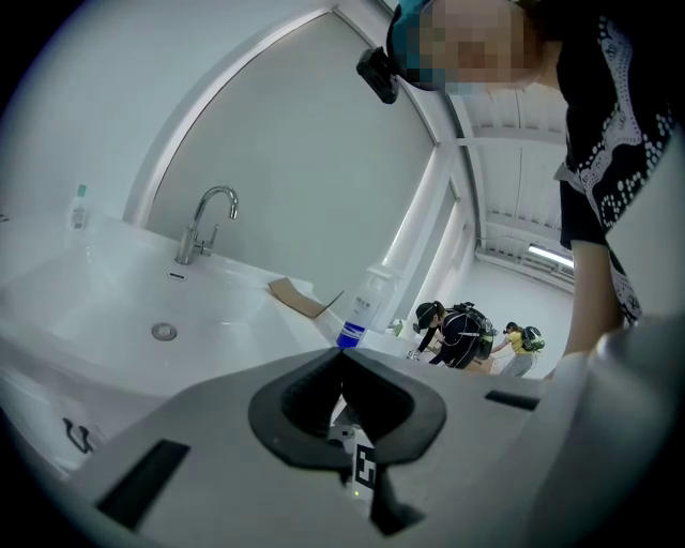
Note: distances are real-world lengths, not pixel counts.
the point at (329,262) to the point at (374,284) dist: 674 mm
camera-to-point at (410,125) distance: 1057 mm
the point at (195,243) distance to camera: 386 mm
direct distance the point at (396,318)–the point at (195,243): 1975 mm
sensor-to-point at (396,318) distance: 1862 mm
the point at (374,284) observed depth: 377 mm
less depth (the point at (442,163) vs the point at (345,130)): The point at (345,130)
